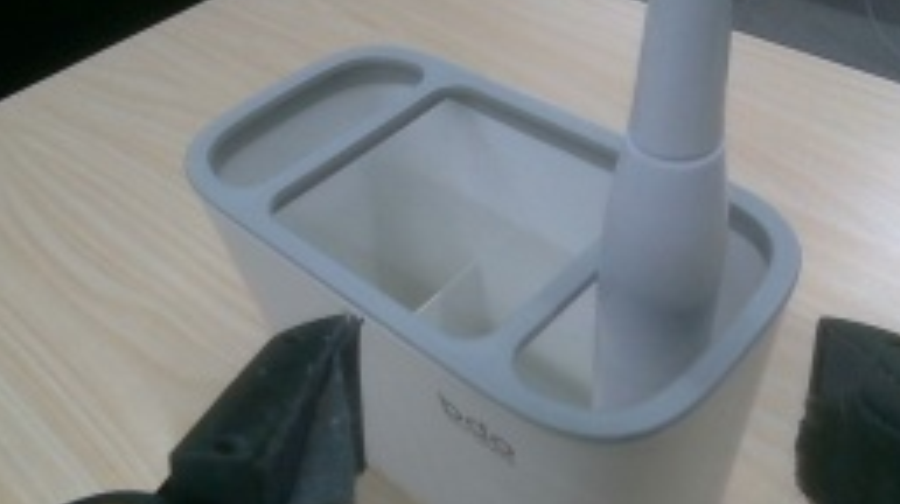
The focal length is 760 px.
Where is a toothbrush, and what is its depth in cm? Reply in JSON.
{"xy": [660, 260], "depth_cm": 13.7}
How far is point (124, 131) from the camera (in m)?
0.408
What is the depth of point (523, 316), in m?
0.152
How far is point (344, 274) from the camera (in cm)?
16.2
